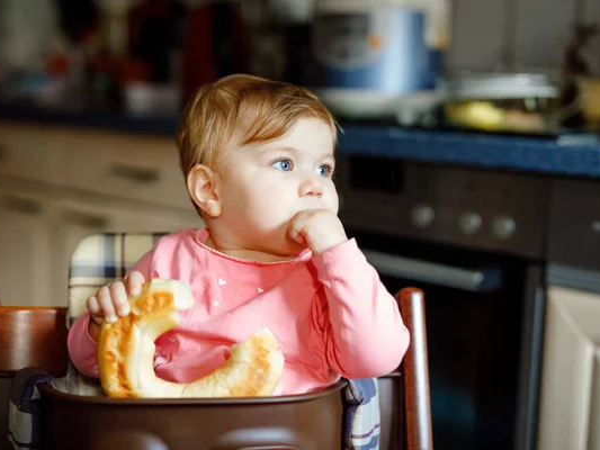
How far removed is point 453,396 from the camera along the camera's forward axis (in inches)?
62.3

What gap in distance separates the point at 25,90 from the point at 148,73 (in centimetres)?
51

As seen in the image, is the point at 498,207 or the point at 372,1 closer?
the point at 498,207

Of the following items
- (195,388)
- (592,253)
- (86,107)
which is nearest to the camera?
(195,388)

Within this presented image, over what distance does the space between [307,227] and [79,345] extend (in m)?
0.26

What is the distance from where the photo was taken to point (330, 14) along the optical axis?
1.88 meters

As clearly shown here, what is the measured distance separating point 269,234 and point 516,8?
1268 mm

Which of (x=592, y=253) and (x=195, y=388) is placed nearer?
(x=195, y=388)

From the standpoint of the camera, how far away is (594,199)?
4.47 ft

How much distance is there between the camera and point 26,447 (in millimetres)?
791

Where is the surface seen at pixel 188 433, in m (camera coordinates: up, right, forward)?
(-0.16, -0.09, 0.66)

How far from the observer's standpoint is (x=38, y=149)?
2.55m

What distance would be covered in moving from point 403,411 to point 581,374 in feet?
2.01

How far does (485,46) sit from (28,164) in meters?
1.41

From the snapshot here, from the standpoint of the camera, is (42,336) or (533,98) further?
(533,98)

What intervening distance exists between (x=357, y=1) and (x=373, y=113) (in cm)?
25

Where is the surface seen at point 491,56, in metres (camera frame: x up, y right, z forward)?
(0.38, 0.44, 1.96)

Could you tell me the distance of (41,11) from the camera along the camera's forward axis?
342 cm

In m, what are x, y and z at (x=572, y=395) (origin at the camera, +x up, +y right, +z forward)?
(-0.28, 0.45, 1.41)

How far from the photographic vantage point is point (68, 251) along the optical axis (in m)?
2.45

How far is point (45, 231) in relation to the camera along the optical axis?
2.54 metres

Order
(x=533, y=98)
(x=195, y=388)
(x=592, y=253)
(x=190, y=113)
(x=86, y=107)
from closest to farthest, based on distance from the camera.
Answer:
(x=195, y=388) → (x=190, y=113) → (x=592, y=253) → (x=533, y=98) → (x=86, y=107)

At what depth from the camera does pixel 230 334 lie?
0.81 meters
